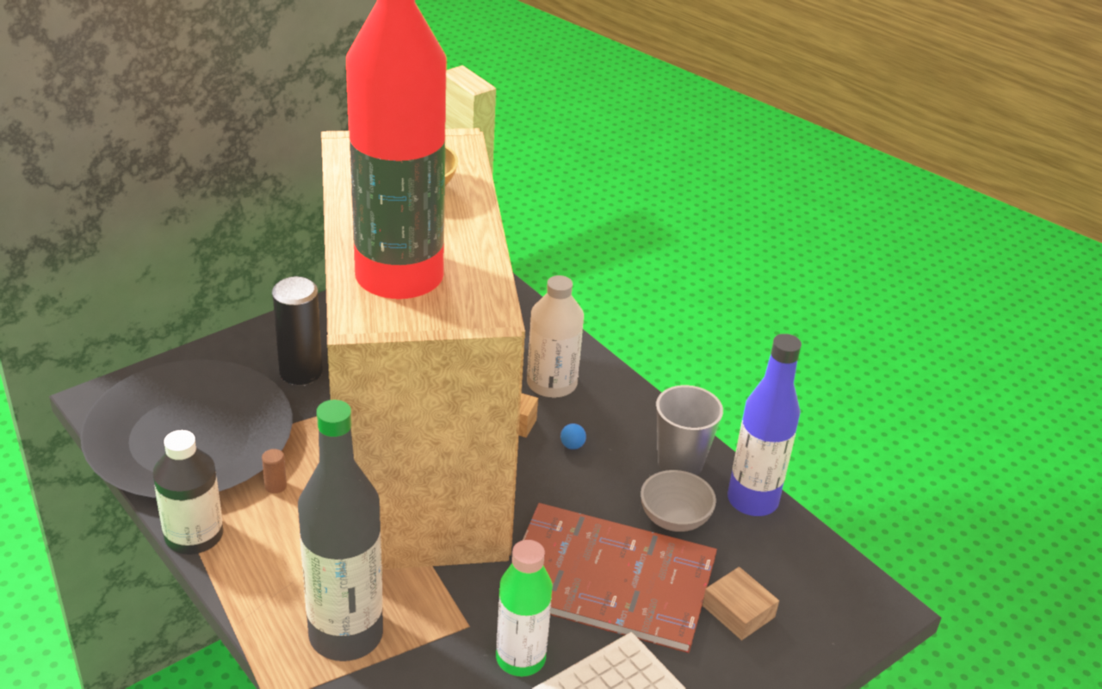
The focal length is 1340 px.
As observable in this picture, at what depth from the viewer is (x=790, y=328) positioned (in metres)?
3.095

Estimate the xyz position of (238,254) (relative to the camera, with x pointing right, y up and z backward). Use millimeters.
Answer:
(-440, 127, -1881)

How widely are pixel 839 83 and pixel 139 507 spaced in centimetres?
275.1

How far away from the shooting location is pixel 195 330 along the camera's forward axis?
190.4 centimetres

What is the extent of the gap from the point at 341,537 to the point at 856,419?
6.036ft

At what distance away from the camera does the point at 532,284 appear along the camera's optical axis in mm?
3167

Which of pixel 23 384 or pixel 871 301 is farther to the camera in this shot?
pixel 871 301

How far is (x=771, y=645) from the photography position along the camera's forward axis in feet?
4.545

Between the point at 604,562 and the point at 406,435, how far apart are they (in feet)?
0.915

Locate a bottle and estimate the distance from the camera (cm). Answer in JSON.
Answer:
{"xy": [188, 496], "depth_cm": 137.9}

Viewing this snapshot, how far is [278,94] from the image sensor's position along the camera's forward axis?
5.839 feet

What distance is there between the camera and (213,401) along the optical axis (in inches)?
63.66

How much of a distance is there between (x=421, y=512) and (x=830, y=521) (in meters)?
1.418

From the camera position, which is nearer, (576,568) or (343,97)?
(576,568)

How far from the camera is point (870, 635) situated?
1.404 metres

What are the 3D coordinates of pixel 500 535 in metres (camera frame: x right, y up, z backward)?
(-0.054, -0.203, -1.425)

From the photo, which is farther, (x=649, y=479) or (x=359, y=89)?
(x=649, y=479)

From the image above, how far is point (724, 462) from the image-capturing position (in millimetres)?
1596
